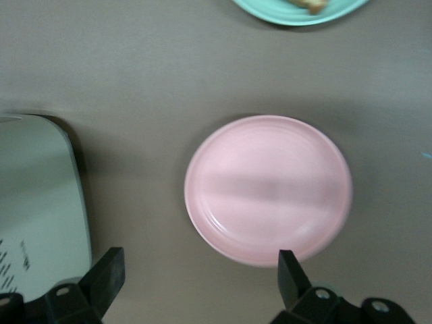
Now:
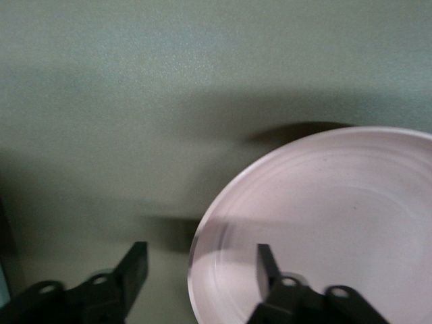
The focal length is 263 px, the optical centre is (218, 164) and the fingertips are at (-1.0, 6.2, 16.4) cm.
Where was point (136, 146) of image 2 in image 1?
[158, 126]
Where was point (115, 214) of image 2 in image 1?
[146, 163]
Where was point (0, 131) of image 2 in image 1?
[86, 118]
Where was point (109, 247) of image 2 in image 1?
[142, 182]
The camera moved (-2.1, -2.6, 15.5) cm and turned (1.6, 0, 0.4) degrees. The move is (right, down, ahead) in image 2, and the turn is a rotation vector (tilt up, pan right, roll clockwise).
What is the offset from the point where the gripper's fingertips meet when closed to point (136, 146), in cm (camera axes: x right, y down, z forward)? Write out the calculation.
In image 1: (158, 126)
Lens distortion: small
With the camera's turn undone = (158, 126) rotated by (-1.6, 0, -0.4) degrees = (158, 134)
Disparity in x = 158 - 136 = 22 px
Pixels from centre = 158 - 218 = -60 px
Depth = (focal length * move right - pixels from centre * move ahead) / disparity = (263 * (-2.1) - (-60) * 15.5) / 22 = (-552.3 - (-930)) / 22 = 377.7 / 22 = 17.2 cm
Right of the camera = (x - centre x) * depth / focal length = (136 - 218) * 17.2 / 263 = -5.4 cm
Down from the camera = (y - centre y) * depth / focal length = (146 - 164) * 17.2 / 263 = -1.2 cm
Offset = (right, down, depth) - fingertips = (-5.4, -1.2, 17.2) - (-1.0, 6.2, 16.4) = (-4.4, -7.4, 0.8) cm
Between the fingers? no
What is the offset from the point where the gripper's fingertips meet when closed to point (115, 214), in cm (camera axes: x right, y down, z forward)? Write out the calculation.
In image 1: (146, 163)
Lens distortion: small
With the camera's turn undone = (146, 163) rotated by (-1.6, 0, -0.4) degrees = (146, 171)
Disparity in y = 171 - 214 = -43 px
Pixels from centre = 171 - 164 = 7 px
Depth = (focal length * move down - pixels from centre * move ahead) / disparity = (263 * (-2.6) - 7 * 15.5) / (-43) = (-683.8 - 108.5) / (-43) = -792.3 / (-43) = 18.4 cm
Right of the camera = (x - centre x) * depth / focal length = (115 - 218) * 18.4 / 263 = -7.2 cm
Down from the camera = (y - centre y) * depth / focal length = (214 - 164) * 18.4 / 263 = 3.5 cm
Offset = (right, down, depth) - fingertips = (-7.2, 3.5, 18.4) - (-1.0, 6.2, 16.4) = (-6.2, -2.7, 2.0) cm
Between the fingers? no
